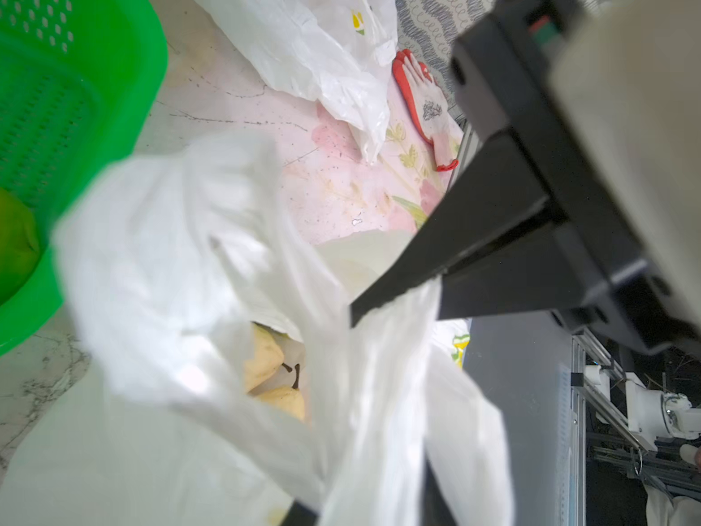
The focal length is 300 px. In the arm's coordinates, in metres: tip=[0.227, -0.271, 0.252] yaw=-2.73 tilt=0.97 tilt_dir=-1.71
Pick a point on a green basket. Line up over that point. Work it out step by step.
Green basket: at (58, 66)
Where the gripper would land: (220, 389)
Error right in the picture ≈ -0.158 m
Error up in the picture ≈ 0.239 m
Picture right, in the arm's axes = (cos(yaw), sin(yaw)) = (cos(-2.73), sin(-2.73)) = (-0.916, -0.400)
Picture up, in the arm's axes = (-sin(yaw), cos(yaw)) = (0.400, -0.916)
Move = error right * picture right + error up * picture up = -0.158 * (-0.916, -0.400) + 0.239 * (0.400, -0.916) = (0.240, -0.156) m
New position = tip + move = (0.227, -0.271) + (0.240, -0.156) = (0.467, -0.427) m
Distance to move = sqrt(0.240^2 + (-0.156)^2) = 0.286 m
Lined up already (within 0.02 m)? 0.286 >= 0.02, so no
